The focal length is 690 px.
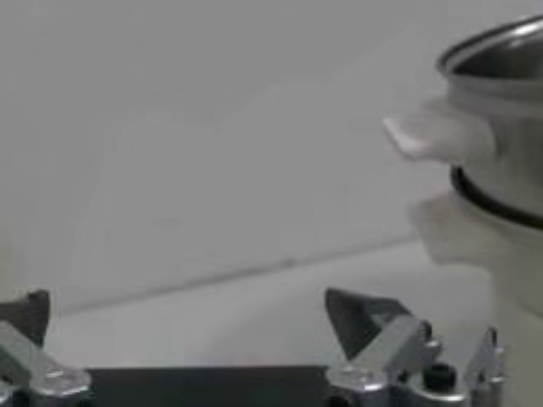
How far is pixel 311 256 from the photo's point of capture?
739mm

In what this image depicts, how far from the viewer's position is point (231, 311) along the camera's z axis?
2.166 ft

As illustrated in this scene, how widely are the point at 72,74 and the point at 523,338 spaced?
472 mm

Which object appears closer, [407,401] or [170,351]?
[407,401]

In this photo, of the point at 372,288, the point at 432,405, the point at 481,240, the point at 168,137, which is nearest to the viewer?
the point at 432,405

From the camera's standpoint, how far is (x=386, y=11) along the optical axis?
68.3 cm

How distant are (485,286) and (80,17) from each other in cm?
44.2

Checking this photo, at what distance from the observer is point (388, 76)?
69.9 cm

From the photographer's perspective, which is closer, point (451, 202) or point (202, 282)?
point (451, 202)

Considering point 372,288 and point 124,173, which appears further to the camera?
point 124,173

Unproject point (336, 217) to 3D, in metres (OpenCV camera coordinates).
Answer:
(0.063, 0.013, 0.733)

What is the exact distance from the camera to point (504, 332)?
0.430 metres

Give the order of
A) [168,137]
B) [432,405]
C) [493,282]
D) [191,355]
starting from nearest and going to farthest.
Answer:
[432,405]
[493,282]
[191,355]
[168,137]

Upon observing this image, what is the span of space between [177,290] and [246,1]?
0.999 feet

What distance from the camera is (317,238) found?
0.737 meters

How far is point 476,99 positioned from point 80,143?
0.443 m

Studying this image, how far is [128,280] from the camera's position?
0.734 m

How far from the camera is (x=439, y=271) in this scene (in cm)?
65.6

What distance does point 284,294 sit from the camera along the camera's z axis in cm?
67.4

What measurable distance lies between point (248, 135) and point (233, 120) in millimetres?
21

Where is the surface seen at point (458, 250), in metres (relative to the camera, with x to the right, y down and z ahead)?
(0.095, 0.024, 0.389)

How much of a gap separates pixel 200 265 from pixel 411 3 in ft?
1.100

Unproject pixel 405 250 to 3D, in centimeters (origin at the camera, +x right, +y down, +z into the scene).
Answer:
(12.6, 4.4, 71.2)
